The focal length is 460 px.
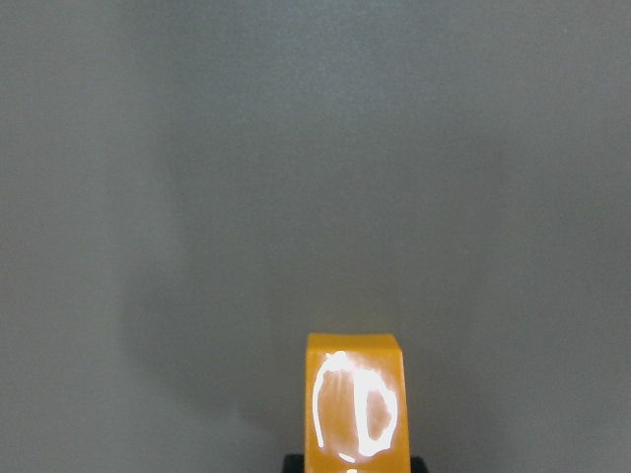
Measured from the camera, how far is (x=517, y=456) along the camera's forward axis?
0.169 m

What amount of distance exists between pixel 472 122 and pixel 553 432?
4.63 inches

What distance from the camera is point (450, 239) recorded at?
6.49 inches

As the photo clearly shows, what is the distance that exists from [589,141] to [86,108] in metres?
0.181

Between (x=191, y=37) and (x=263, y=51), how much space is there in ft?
0.086

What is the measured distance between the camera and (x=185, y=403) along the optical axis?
17.0cm

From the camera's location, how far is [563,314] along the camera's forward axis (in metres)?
0.166

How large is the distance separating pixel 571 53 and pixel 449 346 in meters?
0.113

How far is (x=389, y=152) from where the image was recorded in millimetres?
164

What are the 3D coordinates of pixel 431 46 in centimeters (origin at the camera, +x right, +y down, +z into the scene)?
(4.0, -6.7, 16.1)

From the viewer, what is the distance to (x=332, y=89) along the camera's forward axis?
0.163 metres

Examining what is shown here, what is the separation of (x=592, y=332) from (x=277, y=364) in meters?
0.115

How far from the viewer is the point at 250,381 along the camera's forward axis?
16.9cm

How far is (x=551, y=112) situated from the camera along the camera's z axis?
16.2 cm

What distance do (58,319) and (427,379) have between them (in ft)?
0.454

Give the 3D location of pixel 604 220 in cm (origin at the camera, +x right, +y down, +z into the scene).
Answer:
(10.3, -0.5, 16.3)

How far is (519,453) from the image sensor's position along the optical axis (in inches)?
6.64

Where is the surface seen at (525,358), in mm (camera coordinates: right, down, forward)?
(76, 45, 167)
